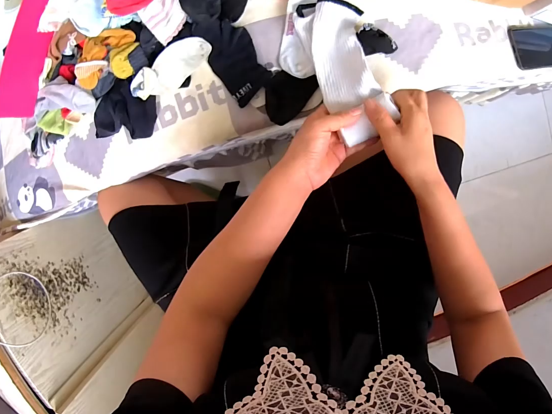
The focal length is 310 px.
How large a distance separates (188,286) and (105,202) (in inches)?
12.80

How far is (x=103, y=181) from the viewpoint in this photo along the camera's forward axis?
20.33 inches

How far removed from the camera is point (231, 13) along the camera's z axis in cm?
39.2

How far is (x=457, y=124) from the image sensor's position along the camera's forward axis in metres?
0.444

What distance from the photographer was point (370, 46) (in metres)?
0.377

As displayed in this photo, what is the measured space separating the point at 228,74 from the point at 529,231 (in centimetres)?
111.0

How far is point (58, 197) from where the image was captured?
20.74 inches

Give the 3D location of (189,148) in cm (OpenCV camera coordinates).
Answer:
(-14.5, -9.6, 49.8)

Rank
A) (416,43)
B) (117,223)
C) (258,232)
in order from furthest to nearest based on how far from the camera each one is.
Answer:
(117,223) → (416,43) → (258,232)

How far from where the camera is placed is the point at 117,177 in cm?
51.9

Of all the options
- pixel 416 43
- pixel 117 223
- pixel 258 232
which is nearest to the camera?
pixel 258 232

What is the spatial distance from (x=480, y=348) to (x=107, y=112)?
0.622 metres

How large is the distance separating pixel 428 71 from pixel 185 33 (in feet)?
1.231

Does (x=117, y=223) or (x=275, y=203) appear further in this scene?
(x=117, y=223)

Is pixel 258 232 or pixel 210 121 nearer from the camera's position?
pixel 258 232

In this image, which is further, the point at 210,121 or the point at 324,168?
the point at 210,121

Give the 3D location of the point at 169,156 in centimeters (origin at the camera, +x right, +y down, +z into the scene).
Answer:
(-18.3, -8.6, 50.7)

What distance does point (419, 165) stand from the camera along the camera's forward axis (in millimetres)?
323

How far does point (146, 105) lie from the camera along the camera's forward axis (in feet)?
1.454

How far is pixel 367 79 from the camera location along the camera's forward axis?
35.5 cm

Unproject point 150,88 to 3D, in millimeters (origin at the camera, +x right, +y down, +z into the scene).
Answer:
(-183, -168, 398)

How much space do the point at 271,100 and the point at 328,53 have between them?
0.357ft

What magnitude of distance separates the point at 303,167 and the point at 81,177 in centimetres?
43.1
